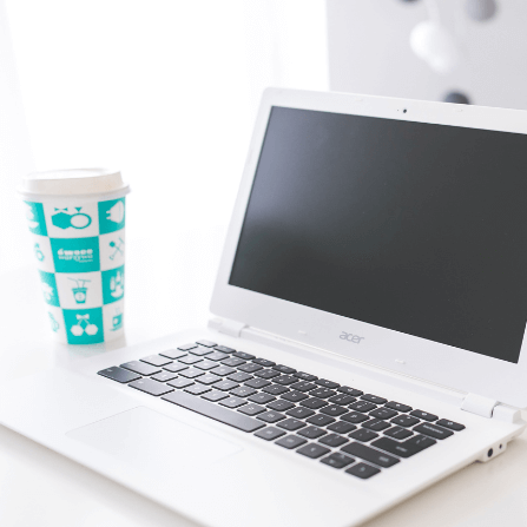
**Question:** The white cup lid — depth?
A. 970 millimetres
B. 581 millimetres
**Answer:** A

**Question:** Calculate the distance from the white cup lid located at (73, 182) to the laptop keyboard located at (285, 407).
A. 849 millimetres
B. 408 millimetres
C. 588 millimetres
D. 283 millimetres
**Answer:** D

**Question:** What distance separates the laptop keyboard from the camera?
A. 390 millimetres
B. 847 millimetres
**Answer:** B

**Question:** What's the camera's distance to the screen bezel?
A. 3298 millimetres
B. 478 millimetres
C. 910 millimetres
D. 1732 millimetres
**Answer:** C

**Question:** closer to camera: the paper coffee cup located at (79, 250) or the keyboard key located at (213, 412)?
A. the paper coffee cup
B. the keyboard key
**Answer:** B

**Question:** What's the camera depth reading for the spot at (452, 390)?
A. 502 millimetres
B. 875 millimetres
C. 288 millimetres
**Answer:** B

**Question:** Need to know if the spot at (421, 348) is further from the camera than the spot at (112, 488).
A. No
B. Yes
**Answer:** B

